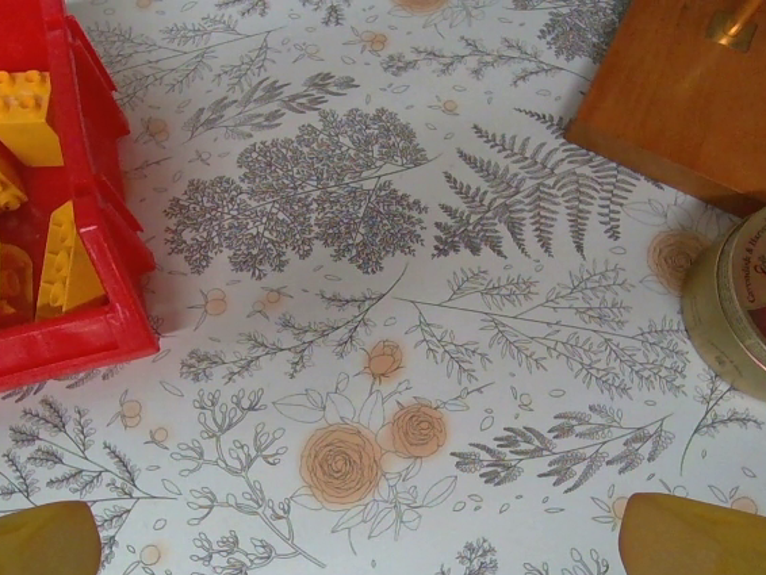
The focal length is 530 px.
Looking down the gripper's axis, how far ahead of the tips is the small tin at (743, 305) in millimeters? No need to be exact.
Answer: 150mm
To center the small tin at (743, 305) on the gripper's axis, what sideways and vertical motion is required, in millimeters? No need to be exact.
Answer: 179mm right, 22mm down
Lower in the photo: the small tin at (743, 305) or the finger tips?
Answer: the finger tips
